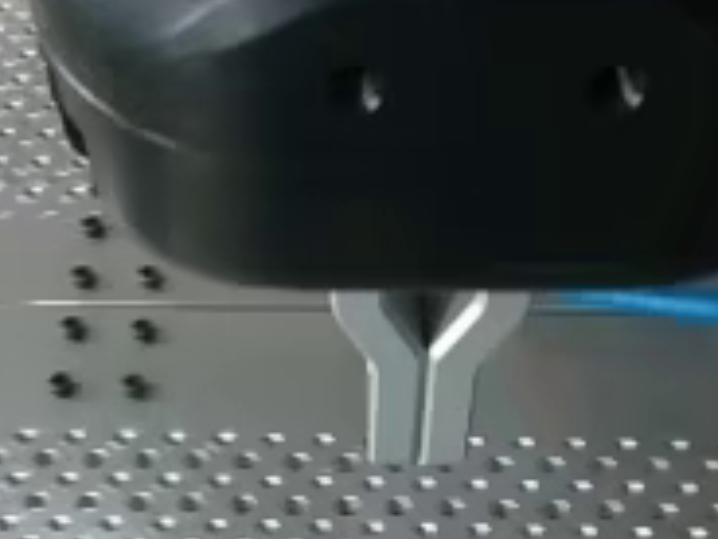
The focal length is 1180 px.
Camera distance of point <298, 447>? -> 0.466 metres, roughly.
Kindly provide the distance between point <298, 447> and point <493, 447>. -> About 0.078 metres apart.
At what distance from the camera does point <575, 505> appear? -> I'd estimate 0.448 metres.
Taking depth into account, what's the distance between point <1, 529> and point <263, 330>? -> It comes to 0.136 metres.
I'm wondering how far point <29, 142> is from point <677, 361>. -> Straight line: 0.324 metres.
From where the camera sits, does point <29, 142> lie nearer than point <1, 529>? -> No.
